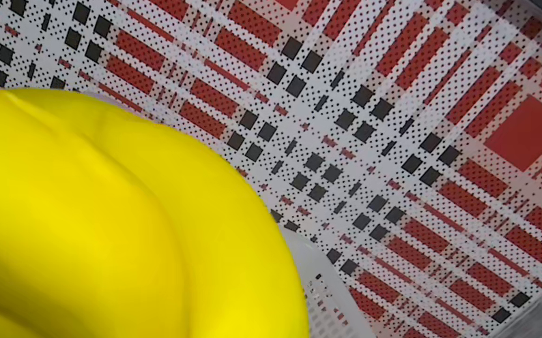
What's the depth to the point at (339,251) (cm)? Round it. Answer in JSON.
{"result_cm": 73}
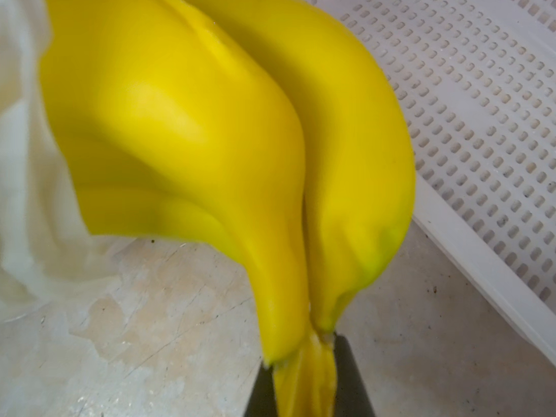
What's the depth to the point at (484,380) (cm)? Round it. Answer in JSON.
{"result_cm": 22}
